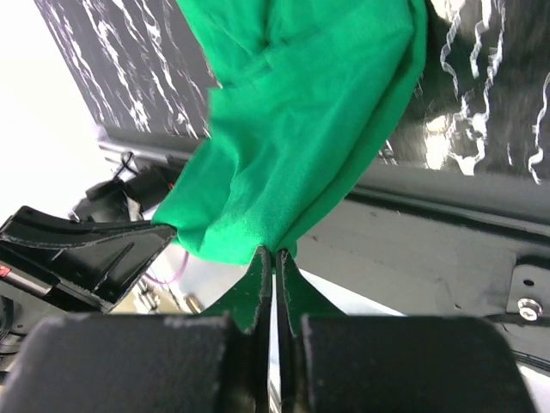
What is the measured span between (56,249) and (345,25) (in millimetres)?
263

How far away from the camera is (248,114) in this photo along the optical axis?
0.287m

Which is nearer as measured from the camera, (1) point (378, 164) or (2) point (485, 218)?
(2) point (485, 218)

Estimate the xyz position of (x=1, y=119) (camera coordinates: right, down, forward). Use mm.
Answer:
(-526, -173, 632)

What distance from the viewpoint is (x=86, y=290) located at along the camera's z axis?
0.868 ft

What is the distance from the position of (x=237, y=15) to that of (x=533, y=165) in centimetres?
23.0

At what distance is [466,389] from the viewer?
0.029m

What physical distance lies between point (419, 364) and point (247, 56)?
0.292 meters

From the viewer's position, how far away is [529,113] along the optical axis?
0.593 ft

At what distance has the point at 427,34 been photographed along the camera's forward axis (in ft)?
0.642

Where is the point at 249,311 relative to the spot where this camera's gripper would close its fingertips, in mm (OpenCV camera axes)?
(-5, 4, -71)

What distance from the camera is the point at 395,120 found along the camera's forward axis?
20.1cm

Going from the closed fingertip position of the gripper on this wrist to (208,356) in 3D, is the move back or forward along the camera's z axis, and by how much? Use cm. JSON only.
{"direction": "back", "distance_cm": 11.8}

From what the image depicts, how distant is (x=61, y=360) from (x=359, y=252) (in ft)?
1.051

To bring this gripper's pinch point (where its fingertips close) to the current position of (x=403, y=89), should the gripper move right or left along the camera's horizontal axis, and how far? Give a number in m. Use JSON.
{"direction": "right", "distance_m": 0.076}

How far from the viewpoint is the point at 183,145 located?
48.4 cm

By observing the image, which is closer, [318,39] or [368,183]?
[318,39]

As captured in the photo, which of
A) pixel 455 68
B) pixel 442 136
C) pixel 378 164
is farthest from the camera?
pixel 378 164

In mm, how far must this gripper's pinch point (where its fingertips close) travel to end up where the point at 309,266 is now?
266

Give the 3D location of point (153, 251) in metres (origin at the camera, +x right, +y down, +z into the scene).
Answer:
(-0.108, 0.036, 0.290)

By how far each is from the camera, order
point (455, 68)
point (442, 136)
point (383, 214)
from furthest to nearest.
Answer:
point (383, 214), point (442, 136), point (455, 68)

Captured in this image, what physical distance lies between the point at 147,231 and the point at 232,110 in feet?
0.422

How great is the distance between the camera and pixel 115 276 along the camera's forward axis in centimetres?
28.4

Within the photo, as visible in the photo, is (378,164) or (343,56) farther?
(378,164)

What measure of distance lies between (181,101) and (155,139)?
145mm

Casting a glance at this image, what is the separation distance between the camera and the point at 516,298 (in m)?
0.236

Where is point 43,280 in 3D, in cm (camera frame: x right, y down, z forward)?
(-17.3, 5.2, 24.4)
